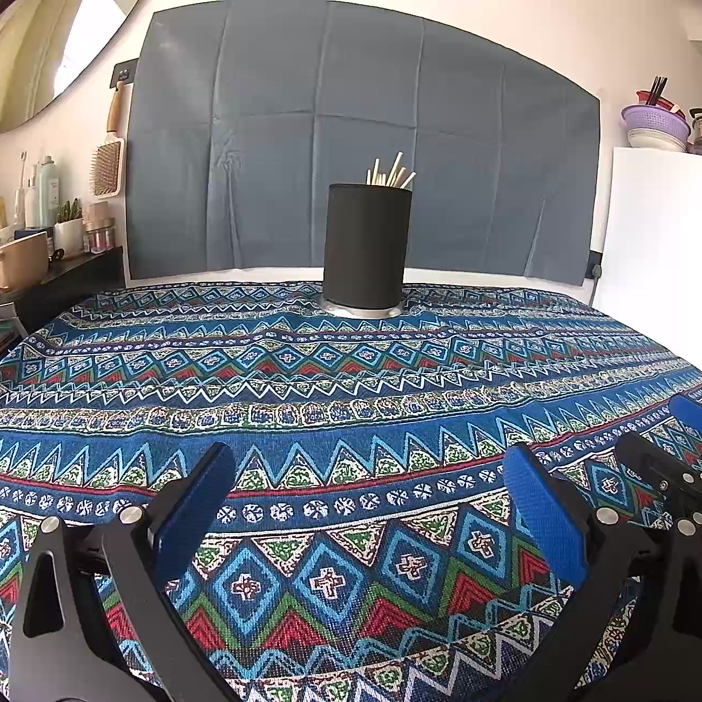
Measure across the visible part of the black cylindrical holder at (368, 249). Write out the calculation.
Actual size: about 10.1 cm
Edge pixels: (325, 247), (405, 254)
Size in the image = sqrt((405 - 325)^2 + (254 - 247)^2) = 80 px
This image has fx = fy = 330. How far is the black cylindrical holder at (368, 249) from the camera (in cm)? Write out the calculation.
Distance from the camera = focal length * actual size / size in the image = 330 * 10.1 / 80 = 41.7 cm
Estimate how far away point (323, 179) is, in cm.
57.1
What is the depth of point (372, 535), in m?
0.141
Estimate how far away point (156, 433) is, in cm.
18.2
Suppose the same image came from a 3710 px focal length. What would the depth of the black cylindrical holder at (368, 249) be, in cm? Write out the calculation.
Distance from the camera = focal length * actual size / size in the image = 3710 * 10.1 / 80 = 468.4 cm
